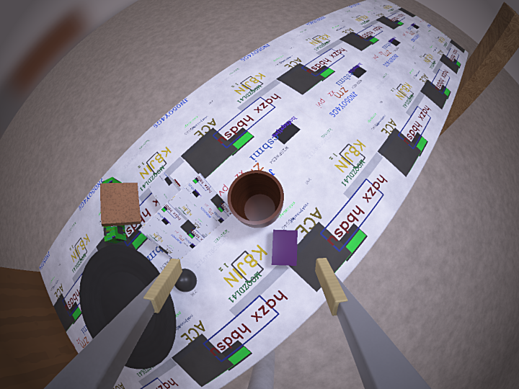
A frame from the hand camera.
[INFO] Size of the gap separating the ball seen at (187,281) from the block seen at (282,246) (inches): 4.9
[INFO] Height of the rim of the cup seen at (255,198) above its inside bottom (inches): 2.9
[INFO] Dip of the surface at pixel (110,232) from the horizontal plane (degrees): 0
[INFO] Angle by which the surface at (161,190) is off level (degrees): 0
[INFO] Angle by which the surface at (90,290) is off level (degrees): 24
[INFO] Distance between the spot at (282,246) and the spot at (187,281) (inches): 6.3
